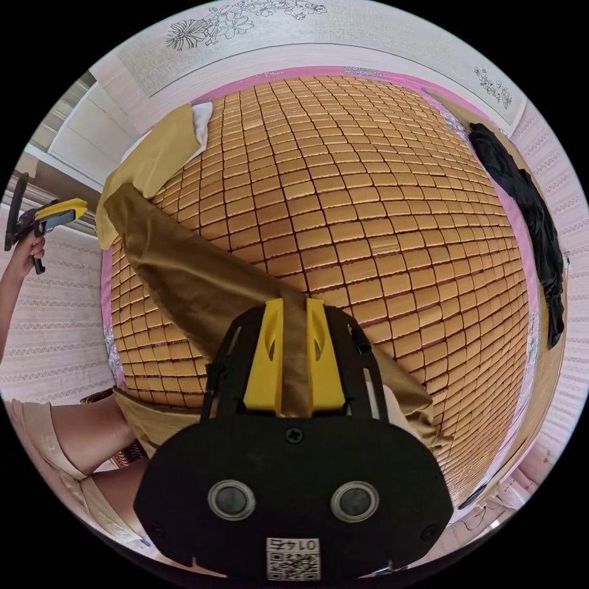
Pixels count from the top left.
Between the surface at x=164, y=432 and the surface at x=443, y=354, the distance is 43.7 centimeters.
The distance between the camera and the surface at x=303, y=424 comes out to 4.7 centimeters.
Of the two, the surface at x=164, y=432 and the surface at x=443, y=354, the farther is the surface at x=164, y=432.
